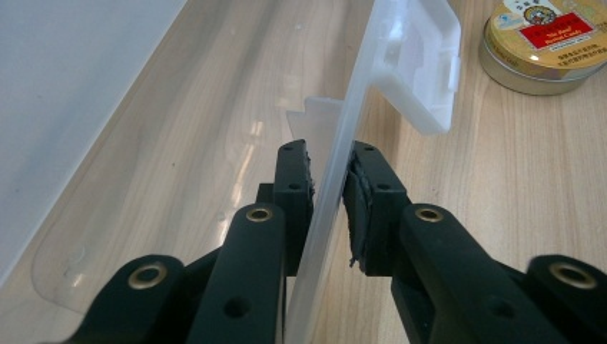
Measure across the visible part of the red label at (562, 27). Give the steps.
Actual span ~ 3.6 cm
Edges: (527, 39), (583, 21)
Span in pixels = sqrt((583 - 527)**2 + (39 - 21)**2) = 59 px
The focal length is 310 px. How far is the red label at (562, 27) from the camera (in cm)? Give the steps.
Distance from the camera = focal length * actual span / span in pixels = 310 * 3.6 / 59 = 18.9 cm
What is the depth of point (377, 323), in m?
0.15
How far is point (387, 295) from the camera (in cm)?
15.6
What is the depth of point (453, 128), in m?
0.19
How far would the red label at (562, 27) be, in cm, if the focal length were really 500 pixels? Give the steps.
Distance from the camera = focal length * actual span / span in pixels = 500 * 3.6 / 59 = 30.5 cm
